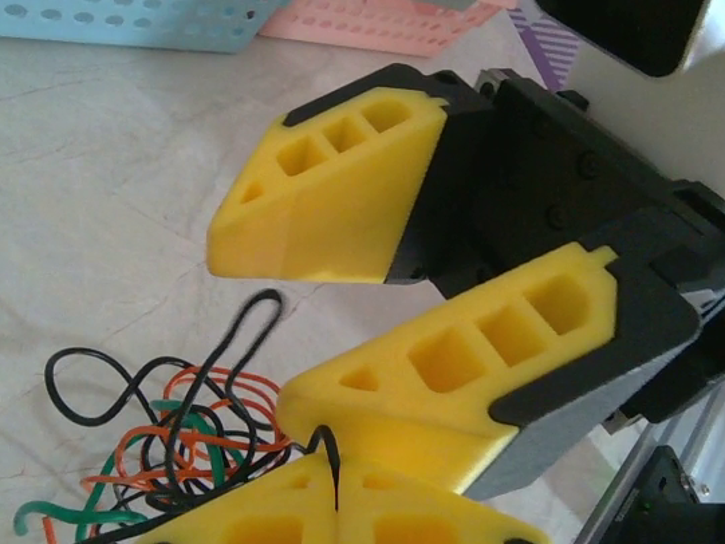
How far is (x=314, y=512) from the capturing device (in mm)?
70

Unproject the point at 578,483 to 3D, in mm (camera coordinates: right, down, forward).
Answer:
(163, 160, 400)

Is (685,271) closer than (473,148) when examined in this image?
Yes

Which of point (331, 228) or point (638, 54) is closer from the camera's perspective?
point (638, 54)

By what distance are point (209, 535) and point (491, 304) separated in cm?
5.8

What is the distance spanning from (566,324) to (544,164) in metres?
0.048

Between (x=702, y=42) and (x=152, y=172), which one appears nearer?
(x=702, y=42)

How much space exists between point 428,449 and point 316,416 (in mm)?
19

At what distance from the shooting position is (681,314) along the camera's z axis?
0.088 m

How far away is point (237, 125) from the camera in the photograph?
314mm

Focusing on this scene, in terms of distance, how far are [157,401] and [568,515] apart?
30.8 cm

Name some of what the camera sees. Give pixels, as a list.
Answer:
- cables (186, 430)

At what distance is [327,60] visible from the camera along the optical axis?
0.384 meters

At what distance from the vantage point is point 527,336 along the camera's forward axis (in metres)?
0.091

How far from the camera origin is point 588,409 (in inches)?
3.51

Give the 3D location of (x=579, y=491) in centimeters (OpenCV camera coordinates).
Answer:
(16.3, 16.5, 39.9)

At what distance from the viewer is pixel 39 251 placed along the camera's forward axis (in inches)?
8.74

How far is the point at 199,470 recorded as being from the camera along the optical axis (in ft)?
0.721
